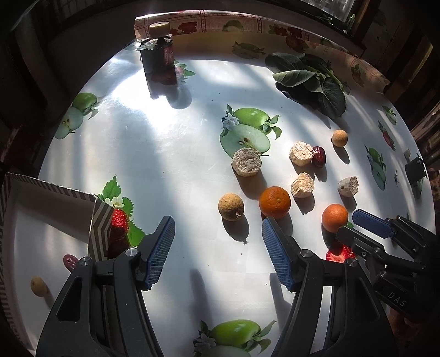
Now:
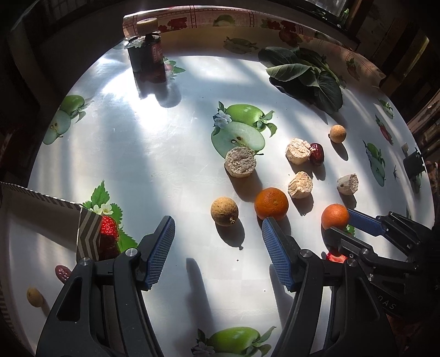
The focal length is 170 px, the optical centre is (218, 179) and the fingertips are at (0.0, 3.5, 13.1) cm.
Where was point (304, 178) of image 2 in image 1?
[306, 178]
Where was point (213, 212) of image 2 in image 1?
[221, 207]
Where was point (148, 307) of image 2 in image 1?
[151, 301]
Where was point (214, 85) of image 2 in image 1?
[222, 89]
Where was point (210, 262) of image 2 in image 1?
[215, 256]
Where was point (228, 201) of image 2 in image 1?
[235, 197]
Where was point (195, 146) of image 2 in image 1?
[205, 146]
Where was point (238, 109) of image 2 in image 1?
[245, 113]
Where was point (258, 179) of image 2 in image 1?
[263, 178]
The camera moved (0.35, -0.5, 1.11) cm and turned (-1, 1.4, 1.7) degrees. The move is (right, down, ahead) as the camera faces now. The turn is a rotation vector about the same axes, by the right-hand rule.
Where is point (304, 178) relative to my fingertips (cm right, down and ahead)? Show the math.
Same point in image 1: (306, 178)
Lens distortion: too large to triangulate
Estimated depth ≈ 15.9 cm
Right of the camera ≈ 8.9 cm
Down from the camera ≈ -0.2 cm
From the fingertips = (right, down, depth) − fingertips = (8.9, -0.2, 15.9) − (0.0, 3.5, 13.1) = (8.9, -3.7, 2.8) cm
Would closing now pinch that exact spot? no
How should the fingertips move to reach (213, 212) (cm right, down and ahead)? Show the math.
Same point in image 1: (221, 207)
Lens distortion: small
Without the rotation = (221, 207) rotated by (1, -1.4, -1.7) degrees = (218, 204)
Disparity in y = 204 − 212 = -8 px, too small to triangulate
Estimated depth ≈ 13.6 cm
Right of the camera = (x − centre x) × depth ÷ focal length = (213 − 218) × 13.6 ÷ 170 = -0.4 cm
Down from the camera = (y − centre y) × depth ÷ focal length = (212 − 179) × 13.6 ÷ 170 = 2.6 cm
From the fingertips = (right, down, depth) − fingertips = (-0.4, 2.6, 13.6) − (0.0, 3.5, 13.1) = (-0.4, -0.9, 0.5) cm
Would closing now pinch that exact spot? maybe
